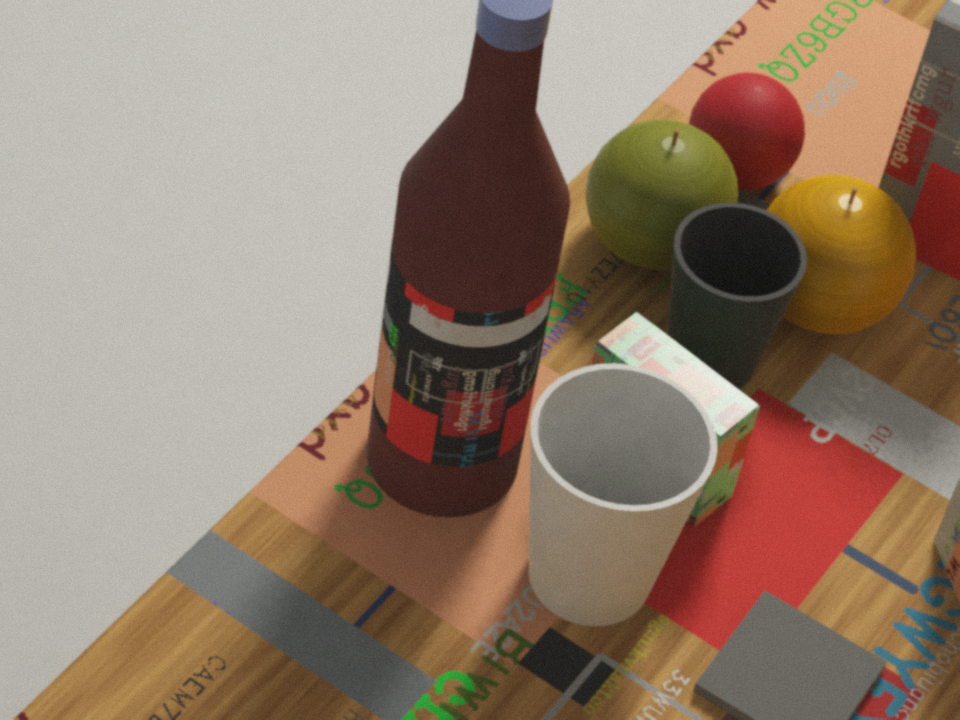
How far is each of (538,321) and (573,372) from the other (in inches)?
1.22

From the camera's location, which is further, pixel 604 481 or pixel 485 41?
pixel 604 481

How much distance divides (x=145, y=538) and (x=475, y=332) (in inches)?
34.79

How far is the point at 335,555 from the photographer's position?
1.176m

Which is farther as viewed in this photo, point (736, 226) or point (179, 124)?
point (179, 124)

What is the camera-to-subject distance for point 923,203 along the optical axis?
1319mm

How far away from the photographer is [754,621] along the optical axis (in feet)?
3.836

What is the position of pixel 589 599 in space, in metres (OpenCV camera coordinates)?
(0.051, 0.111, 1.145)

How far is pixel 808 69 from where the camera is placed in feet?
4.723

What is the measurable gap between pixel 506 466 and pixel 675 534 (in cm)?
10.6

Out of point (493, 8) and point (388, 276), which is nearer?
point (493, 8)

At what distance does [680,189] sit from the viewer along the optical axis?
1267 millimetres

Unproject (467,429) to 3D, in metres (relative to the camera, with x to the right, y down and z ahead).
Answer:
(-0.006, 0.032, 1.147)

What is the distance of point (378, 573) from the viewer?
117.2cm

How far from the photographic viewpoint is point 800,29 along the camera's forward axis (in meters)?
1.462

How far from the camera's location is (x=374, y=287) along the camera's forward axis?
2.124 m

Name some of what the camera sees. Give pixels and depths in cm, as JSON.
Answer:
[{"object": "tile", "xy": [788, 668], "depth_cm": 115.4}, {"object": "cup", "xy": [734, 266], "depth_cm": 126.5}]

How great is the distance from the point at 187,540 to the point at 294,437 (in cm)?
13.5
